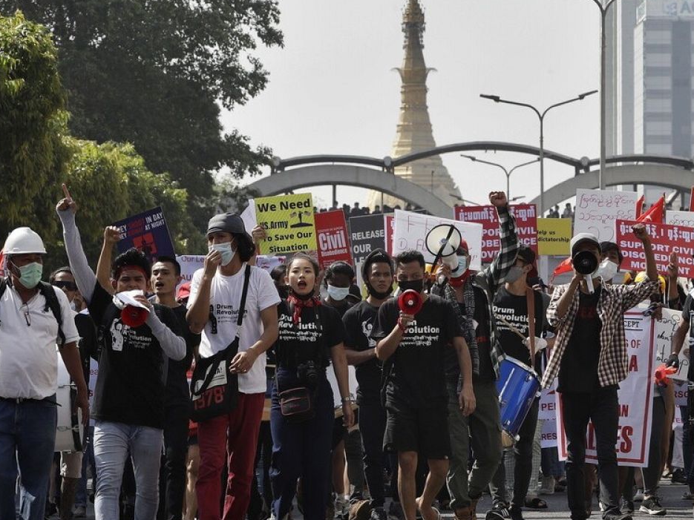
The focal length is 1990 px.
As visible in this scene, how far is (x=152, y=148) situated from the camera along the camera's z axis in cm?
5353

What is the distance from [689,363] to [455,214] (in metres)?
10.4

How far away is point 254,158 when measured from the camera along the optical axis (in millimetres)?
57155

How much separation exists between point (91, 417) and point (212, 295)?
0.95 metres

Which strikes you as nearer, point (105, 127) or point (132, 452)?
point (132, 452)

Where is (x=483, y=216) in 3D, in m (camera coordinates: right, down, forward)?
(1.64, -0.52, 23.90)

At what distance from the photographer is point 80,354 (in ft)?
40.2

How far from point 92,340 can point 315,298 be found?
194 cm

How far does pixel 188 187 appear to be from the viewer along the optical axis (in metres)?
55.2

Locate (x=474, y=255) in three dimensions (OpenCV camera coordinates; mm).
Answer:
(1037, -36, 16191)

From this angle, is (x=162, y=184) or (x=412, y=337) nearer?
(x=412, y=337)

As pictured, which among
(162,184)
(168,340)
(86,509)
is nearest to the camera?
(168,340)

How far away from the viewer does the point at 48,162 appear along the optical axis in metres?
26.7

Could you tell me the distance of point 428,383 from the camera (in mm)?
11473

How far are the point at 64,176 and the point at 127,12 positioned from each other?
1991cm

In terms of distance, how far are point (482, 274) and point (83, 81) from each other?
133 ft

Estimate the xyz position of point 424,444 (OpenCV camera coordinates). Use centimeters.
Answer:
(45, 106, 1146)

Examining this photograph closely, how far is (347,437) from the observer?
14.9 meters

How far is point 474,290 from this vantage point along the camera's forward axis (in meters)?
12.3

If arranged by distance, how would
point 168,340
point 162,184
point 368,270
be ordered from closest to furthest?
point 168,340
point 368,270
point 162,184

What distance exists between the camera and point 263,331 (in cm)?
1081

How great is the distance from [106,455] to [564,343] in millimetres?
3050

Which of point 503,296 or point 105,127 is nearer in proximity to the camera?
point 503,296
